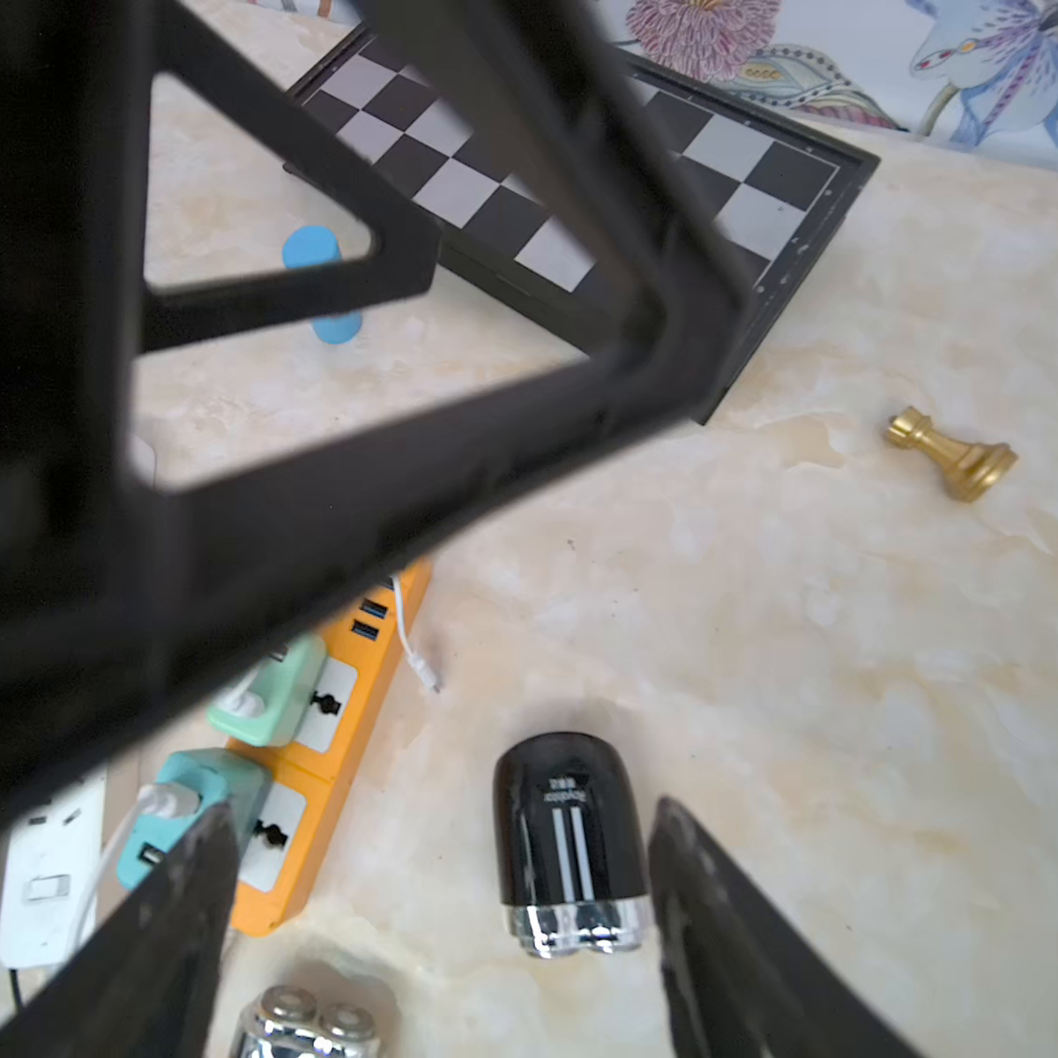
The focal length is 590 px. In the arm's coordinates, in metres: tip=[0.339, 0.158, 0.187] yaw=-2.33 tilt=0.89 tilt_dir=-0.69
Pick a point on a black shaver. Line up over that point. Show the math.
Black shaver: pixel (565, 842)
Where the gripper would land: (482, 814)
Offset right in the picture ≈ 0.032 m
Offset up in the picture ≈ -0.007 m
Picture right, in the arm's axes = (cos(yaw), sin(yaw)) = (cos(-2.33), sin(-2.33)) = (-0.688, -0.725)
Picture up, in the arm's axes = (-sin(yaw), cos(yaw)) = (0.725, -0.688)
Move = offset right × picture right + offset up × picture up = 0.032 × (-0.688, -0.725) + (-0.007) × (0.725, -0.688) = (-0.027, -0.018) m
Target = tip + move = (0.339, 0.158) + (-0.027, -0.018) = (0.312, 0.140) m
Distance to move = √((-0.027)² + (-0.018)²) = 0.032 m
Lined up already (within 0.02 m)? 0.032 ≥ 0.02, so no
